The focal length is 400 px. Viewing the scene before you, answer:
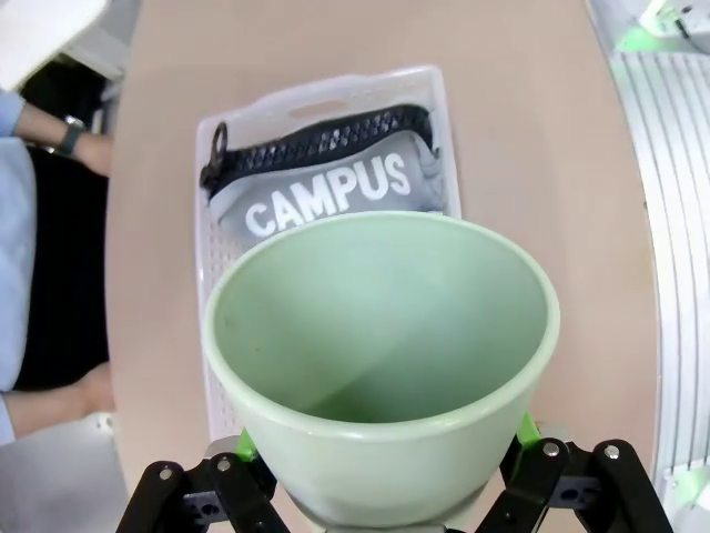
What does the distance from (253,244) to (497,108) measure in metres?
0.26

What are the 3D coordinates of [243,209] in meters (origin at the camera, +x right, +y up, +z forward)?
(-0.100, 0.064, 0.319)

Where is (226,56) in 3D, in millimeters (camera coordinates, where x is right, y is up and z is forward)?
(-168, 284, 419)

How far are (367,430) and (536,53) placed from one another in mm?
414

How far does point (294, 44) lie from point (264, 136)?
0.391 feet

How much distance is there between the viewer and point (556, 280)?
0.32 metres

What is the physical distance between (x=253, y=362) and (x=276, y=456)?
0.04 meters

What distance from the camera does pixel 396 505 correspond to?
0.282 feet

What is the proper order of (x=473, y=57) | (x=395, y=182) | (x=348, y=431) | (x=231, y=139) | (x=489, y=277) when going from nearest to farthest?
1. (x=348, y=431)
2. (x=489, y=277)
3. (x=395, y=182)
4. (x=473, y=57)
5. (x=231, y=139)

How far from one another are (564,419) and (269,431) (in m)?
0.32

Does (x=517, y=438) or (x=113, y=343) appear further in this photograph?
(x=113, y=343)

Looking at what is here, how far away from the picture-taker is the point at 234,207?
31.2 cm

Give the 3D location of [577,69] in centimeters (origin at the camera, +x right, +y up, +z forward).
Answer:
(21.7, 22.0, 32.4)

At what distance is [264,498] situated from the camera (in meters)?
0.09

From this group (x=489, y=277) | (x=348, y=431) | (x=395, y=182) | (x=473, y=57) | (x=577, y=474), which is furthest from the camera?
(x=473, y=57)

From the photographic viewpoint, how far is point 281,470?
0.09 m

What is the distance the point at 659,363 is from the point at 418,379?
0.29 metres

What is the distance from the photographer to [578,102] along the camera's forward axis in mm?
324

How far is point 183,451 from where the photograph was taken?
0.41 meters

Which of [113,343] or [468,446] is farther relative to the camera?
[113,343]

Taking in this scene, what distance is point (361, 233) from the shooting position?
13.2 centimetres

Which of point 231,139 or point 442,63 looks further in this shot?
point 231,139

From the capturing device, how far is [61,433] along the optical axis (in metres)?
1.57
